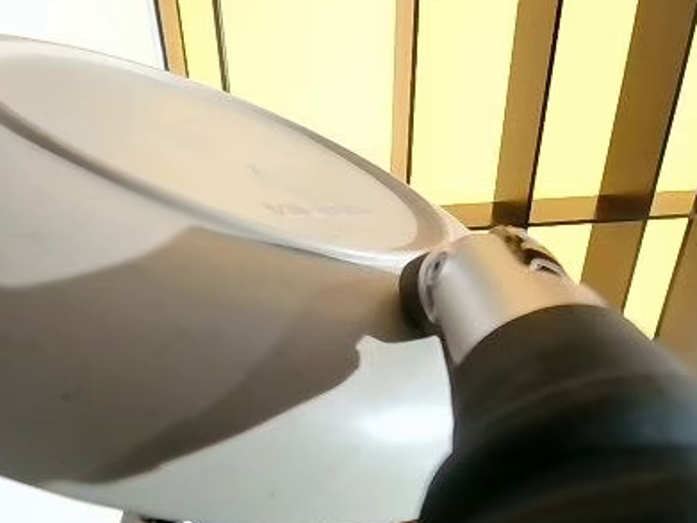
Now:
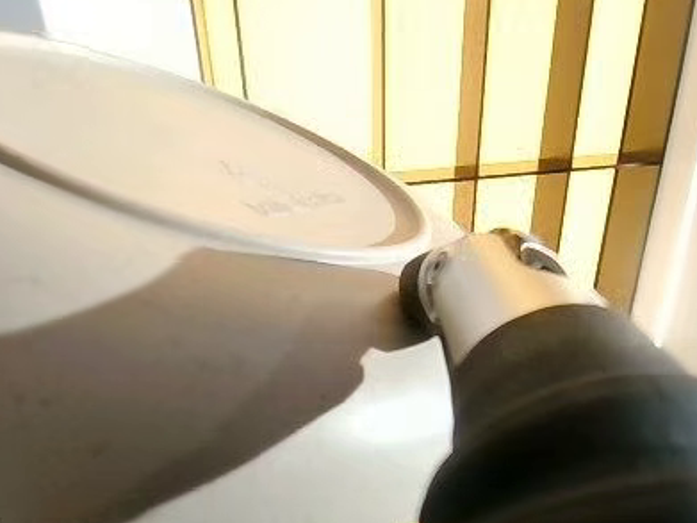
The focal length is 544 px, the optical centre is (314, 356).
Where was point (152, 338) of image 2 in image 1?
moved
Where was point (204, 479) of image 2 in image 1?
moved
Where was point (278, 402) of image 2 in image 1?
moved
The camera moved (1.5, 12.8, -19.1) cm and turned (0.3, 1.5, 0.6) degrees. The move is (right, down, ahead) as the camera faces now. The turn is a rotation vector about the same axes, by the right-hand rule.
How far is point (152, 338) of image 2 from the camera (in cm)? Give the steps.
Same point in image 1: it moved, so can't triangulate
Depth by eye ≈ 8.4 cm
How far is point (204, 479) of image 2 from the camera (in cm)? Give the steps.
Same point in image 1: it moved, so can't triangulate
Depth by eye ≈ 8.6 cm
